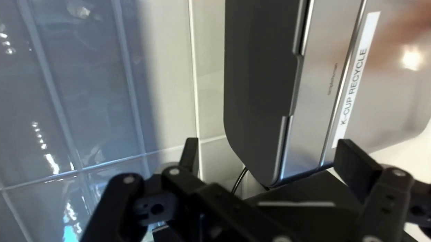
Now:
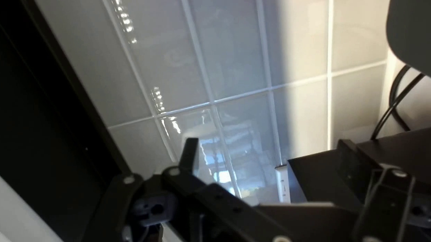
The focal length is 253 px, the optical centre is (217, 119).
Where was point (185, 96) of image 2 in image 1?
[45, 166]
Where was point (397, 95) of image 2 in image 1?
hidden
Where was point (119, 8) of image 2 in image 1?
out of view
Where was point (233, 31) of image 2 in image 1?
[104, 103]
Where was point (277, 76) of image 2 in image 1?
[150, 144]
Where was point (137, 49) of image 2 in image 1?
out of view
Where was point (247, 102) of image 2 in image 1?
[120, 168]
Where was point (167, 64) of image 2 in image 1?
[22, 133]
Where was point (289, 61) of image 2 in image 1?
[161, 130]
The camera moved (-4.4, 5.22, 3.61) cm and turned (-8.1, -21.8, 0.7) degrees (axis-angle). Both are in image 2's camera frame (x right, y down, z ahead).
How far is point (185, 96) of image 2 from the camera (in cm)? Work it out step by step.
In image 1: (45, 166)
Lens distortion: small
Without the rotation = (45, 166) rotated by (8.1, 21.8, -0.7) degrees = (163, 126)
Disparity in y = 126 − 96 = 30 px
Pixels from centre = 126 − 119 = 7 px
Depth = (focal length × move down − pixels from centre × move ahead) / disparity = (253 × 5.22 − 7 × 3.61) / 30 = (1320.66 − 25.27) / 30 = 1295.39 / 30 = 43.2 cm
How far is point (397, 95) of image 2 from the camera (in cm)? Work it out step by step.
In image 1: hidden, so can't triangulate
Depth by eye ≈ 46.3 cm
